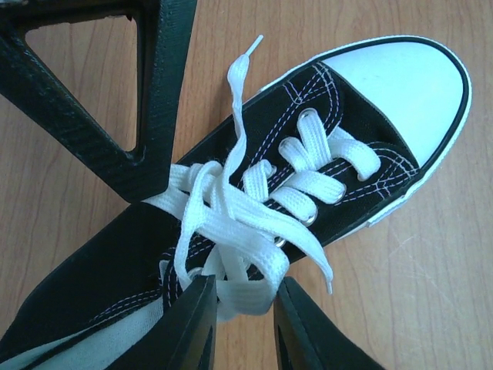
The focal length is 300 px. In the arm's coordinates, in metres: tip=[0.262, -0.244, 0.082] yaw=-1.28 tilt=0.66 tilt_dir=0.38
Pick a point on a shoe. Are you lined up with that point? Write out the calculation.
Shoe: at (334, 142)
Spot straight below the gripper: (245, 295)
Offset right in the image ≈ 0.037 m
Offset up in the image ≈ 0.060 m
Image right, in the arm's axes = (cos(yaw), sin(yaw)) = (cos(-1.28), sin(-1.28)) = (0.287, -0.958)
Image up, in the arm's axes = (-sin(yaw), cos(yaw)) = (0.958, 0.287)
Move = offset right · image right + offset up · image up = 0.037 · (0.287, -0.958) + 0.060 · (0.958, 0.287) = (0.068, -0.018) m
Target = tip + move = (0.262, -0.244) + (0.068, -0.018) = (0.330, -0.262) m
Distance to move = √(0.068² + (-0.018)²) = 0.070 m
Lined up (within 0.02 m)? 0.070 ≥ 0.02, so no
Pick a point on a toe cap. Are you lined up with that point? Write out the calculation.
Toe cap: at (411, 81)
Spot straight below the gripper: (245, 295)
Offset right in the image ≈ 0.074 m
Offset up in the image ≈ 0.090 m
Image right, in the arm's axes = (cos(yaw), sin(yaw)) = (cos(-1.28), sin(-1.28)) = (0.287, -0.958)
Image up, in the arm's axes = (-sin(yaw), cos(yaw)) = (0.958, 0.287)
Move = offset right · image right + offset up · image up = 0.074 · (0.287, -0.958) + 0.090 · (0.958, 0.287) = (0.107, -0.045) m
Target = tip + move = (0.262, -0.244) + (0.107, -0.045) = (0.369, -0.289) m
Distance to move = √(0.107² + (-0.045)²) = 0.116 m
Lined up (within 0.02 m)? 0.116 ≥ 0.02, so no
